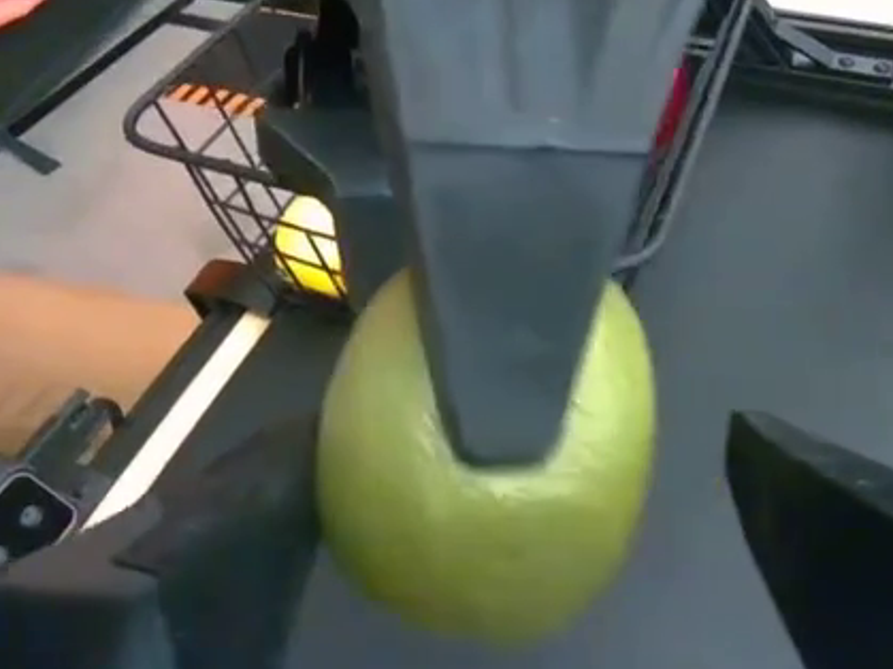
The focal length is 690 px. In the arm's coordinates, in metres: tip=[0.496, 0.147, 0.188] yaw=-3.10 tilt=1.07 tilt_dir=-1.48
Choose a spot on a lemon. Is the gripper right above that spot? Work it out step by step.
Lemon: at (480, 548)
Spot straight below the gripper: (541, 436)
Offset right in the picture ≈ -0.009 m
Offset up in the picture ≈ -0.024 m
Picture right, in the arm's axes = (cos(yaw), sin(yaw)) = (cos(-3.10), sin(-3.10)) = (-0.999, -0.042)
Picture up, in the arm's axes = (-sin(yaw), cos(yaw)) = (0.042, -0.999)
Move = offset right · picture right + offset up · picture up = -0.009 · (-0.999, -0.042) + (-0.024) · (0.042, -0.999) = (0.008, 0.024) m
New position = tip + move = (0.496, 0.147) + (0.008, 0.024) = (0.504, 0.171) m
Distance to move = √(0.008² + 0.024²) = 0.025 m
Lined up (within 0.02 m)? 0.025 ≥ 0.02, so no
